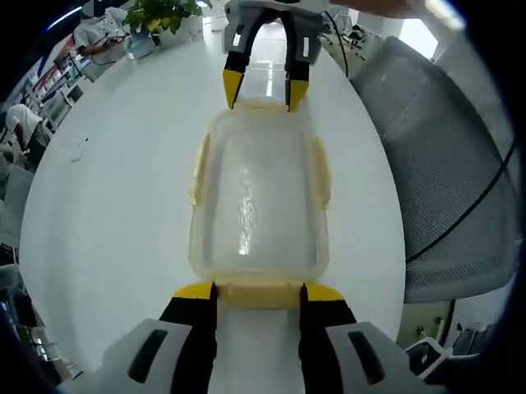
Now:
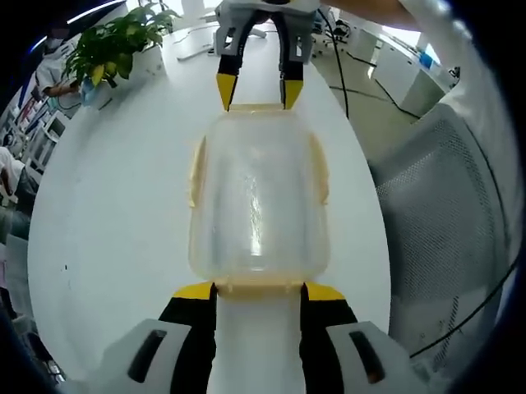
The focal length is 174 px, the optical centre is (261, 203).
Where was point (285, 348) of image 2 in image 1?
[289, 149]
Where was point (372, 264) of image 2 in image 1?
[358, 118]
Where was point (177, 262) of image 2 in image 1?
[209, 97]
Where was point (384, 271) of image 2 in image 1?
[370, 126]
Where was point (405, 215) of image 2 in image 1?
[381, 103]
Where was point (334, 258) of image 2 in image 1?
[326, 105]
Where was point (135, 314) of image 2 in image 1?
[148, 138]
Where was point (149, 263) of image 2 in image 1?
[183, 102]
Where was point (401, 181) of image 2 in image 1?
[374, 85]
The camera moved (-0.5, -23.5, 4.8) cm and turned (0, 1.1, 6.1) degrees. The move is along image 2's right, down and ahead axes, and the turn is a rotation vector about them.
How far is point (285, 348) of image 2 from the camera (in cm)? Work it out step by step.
Match in image 1: (289, 149)
Lens distortion: too large to triangulate
Depth by eye ≈ 14.8 cm
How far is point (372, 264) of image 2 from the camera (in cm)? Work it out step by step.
Match in image 1: (358, 118)
Lens distortion: too large to triangulate
Depth by eye ≈ 18.1 cm
